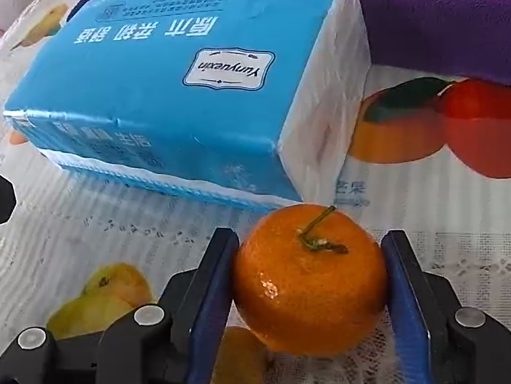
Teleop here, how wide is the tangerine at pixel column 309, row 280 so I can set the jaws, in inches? Around 1.6 inches
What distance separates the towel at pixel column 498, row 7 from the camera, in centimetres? Around 14.5 centimetres
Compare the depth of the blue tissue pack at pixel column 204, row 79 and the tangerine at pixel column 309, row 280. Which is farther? The blue tissue pack
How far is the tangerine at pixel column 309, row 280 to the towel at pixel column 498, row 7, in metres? Around 0.128 metres
